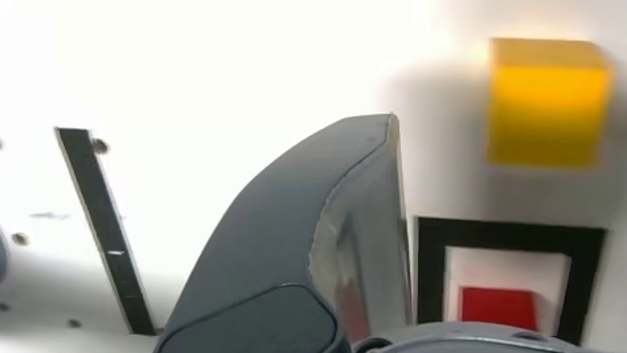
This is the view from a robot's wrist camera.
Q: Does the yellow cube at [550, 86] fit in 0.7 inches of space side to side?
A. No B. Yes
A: A. No
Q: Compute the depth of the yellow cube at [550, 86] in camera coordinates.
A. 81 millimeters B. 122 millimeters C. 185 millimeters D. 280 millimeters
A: C. 185 millimeters
